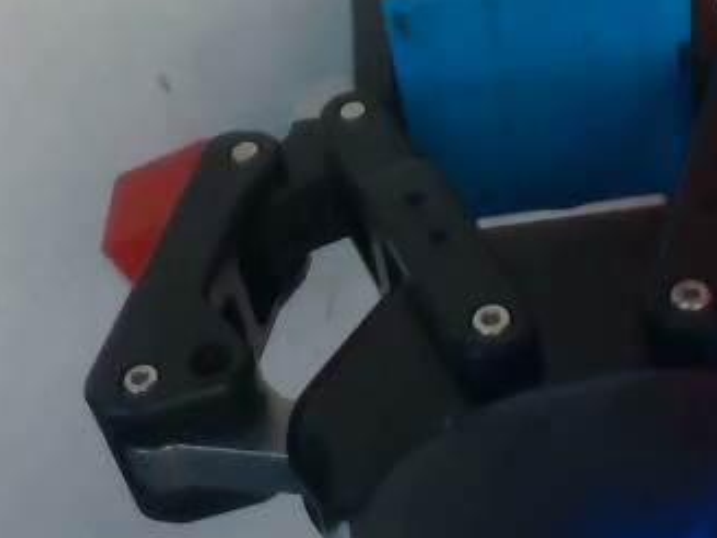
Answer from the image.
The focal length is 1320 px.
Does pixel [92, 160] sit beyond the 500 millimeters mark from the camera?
no
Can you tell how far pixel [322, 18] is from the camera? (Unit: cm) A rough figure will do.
32 centimeters or so.
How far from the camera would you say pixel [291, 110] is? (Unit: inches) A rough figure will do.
Estimated at 13 inches.
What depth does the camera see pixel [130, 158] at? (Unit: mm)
343 millimeters.
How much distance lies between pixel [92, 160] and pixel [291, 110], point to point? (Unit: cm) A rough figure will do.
About 5 centimeters apart.
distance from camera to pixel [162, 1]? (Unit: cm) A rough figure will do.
31 centimeters from the camera.
